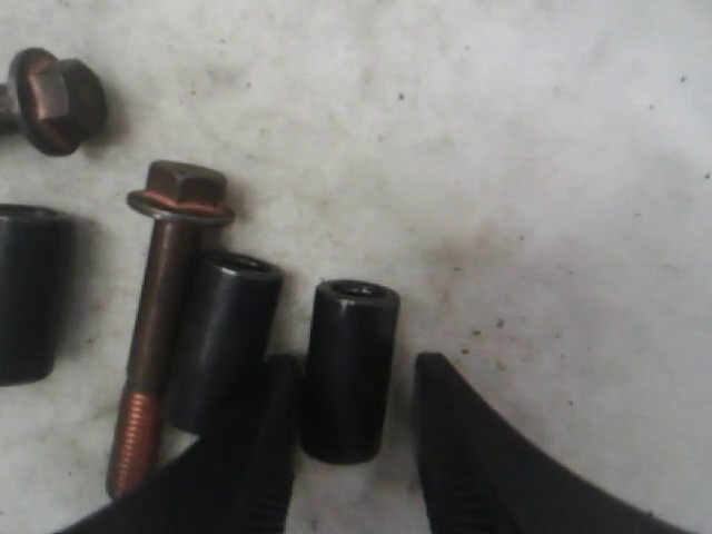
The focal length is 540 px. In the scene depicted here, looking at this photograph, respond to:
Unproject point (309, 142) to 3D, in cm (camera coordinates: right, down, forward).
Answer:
(-1.0, -2.1, 11.5)

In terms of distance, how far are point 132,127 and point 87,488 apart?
3.22 inches

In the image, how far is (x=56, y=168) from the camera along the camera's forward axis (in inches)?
4.55

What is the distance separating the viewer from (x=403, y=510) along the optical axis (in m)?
0.13

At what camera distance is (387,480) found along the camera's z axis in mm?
125

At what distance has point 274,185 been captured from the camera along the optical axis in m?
0.12

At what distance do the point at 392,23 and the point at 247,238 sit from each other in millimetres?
54

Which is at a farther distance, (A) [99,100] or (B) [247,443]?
(A) [99,100]

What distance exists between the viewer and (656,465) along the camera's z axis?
0.12 meters

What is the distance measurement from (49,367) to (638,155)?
0.13m

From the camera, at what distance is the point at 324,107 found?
0.11m

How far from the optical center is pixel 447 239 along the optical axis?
0.12m

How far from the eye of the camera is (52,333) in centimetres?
11.2

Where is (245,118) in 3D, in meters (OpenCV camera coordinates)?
(-0.023, -0.026, 0.115)

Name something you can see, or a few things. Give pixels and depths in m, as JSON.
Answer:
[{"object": "loose sleeve", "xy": [23, 290], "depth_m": 0.105}, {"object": "spare sleeve", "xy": [223, 333], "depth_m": 0.104}, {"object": "framed sleeve", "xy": [348, 333], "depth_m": 0.105}]

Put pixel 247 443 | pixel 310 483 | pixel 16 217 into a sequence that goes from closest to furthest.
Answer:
pixel 247 443
pixel 16 217
pixel 310 483

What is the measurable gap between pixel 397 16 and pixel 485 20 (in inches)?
0.71

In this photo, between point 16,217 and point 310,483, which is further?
point 310,483
